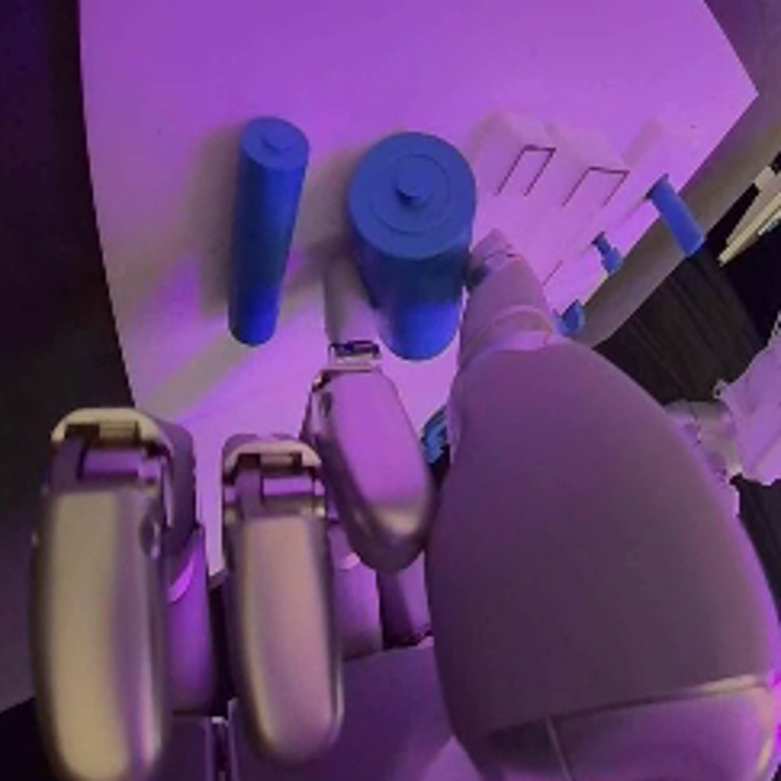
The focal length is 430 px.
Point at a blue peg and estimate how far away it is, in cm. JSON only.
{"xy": [268, 229], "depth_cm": 8.7}
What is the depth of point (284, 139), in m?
0.08
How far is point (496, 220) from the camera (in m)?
0.15
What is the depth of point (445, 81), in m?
0.11
